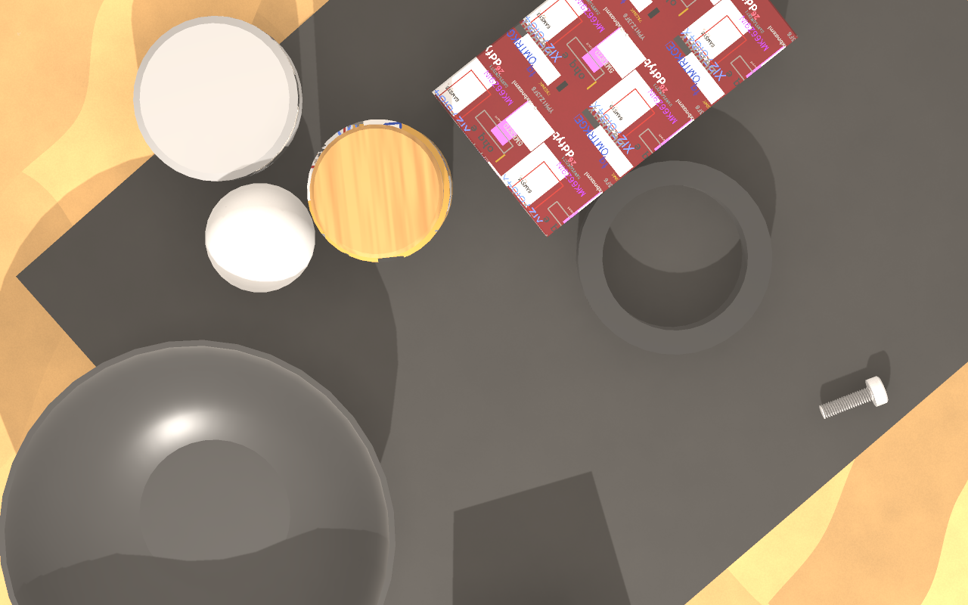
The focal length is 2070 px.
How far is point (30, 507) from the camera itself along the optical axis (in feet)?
3.488

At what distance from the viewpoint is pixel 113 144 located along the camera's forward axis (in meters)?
1.099

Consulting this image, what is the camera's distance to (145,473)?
43.49 inches

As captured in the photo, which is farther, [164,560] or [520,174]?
[164,560]

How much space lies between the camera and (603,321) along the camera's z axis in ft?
3.544

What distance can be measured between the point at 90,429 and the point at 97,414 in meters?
0.010

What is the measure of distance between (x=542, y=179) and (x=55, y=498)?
0.304 m

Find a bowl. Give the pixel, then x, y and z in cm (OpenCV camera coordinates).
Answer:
[197,488], at (-15.4, 10.0, 110.6)

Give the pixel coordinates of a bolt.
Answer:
(857,398)

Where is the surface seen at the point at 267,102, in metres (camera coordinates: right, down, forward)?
(-0.111, -0.103, 1.062)

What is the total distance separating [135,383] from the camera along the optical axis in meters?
1.073

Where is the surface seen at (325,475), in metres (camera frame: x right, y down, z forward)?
(-0.084, 0.092, 1.095)

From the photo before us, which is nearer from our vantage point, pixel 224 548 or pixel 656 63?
pixel 656 63

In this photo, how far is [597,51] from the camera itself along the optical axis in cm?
103.4

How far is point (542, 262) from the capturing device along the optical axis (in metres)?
1.102

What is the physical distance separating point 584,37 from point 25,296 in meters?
0.330

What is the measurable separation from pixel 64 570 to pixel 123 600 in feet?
0.121

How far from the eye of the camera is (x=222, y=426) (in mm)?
1102
